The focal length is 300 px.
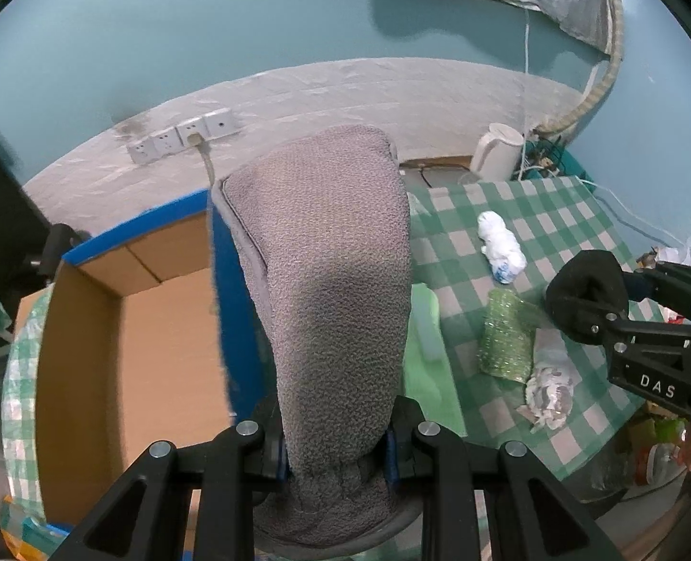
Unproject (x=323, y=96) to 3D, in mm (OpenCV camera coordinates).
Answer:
(-56, -508, 694)

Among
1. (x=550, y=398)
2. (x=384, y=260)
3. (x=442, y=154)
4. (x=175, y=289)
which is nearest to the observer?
(x=384, y=260)

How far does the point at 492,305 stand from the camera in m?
0.307

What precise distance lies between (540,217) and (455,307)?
24.1cm

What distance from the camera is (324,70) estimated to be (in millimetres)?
626

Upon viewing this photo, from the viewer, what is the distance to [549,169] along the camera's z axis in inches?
34.22

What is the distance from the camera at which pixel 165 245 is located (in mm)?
282

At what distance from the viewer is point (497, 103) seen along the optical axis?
2.540 feet

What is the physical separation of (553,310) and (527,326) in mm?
159

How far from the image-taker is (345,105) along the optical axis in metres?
0.731

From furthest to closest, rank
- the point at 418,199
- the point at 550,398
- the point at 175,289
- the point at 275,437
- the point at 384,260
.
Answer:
the point at 418,199, the point at 175,289, the point at 550,398, the point at 384,260, the point at 275,437

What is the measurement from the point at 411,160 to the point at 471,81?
366mm

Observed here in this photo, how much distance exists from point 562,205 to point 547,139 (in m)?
0.796

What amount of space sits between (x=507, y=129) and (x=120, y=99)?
1.123 m

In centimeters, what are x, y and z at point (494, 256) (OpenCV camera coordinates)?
(17.6, -3.0, 31.6)

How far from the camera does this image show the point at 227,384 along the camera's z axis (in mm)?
151

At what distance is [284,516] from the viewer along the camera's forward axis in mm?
73

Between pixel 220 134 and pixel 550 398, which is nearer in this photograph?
pixel 550 398

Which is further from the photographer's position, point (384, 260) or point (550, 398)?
point (550, 398)

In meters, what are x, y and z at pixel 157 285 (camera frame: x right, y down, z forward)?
(-0.244, 0.004, 0.326)

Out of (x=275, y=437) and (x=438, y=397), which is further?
(x=438, y=397)

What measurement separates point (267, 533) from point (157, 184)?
987mm

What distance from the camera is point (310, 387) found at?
0.274 ft
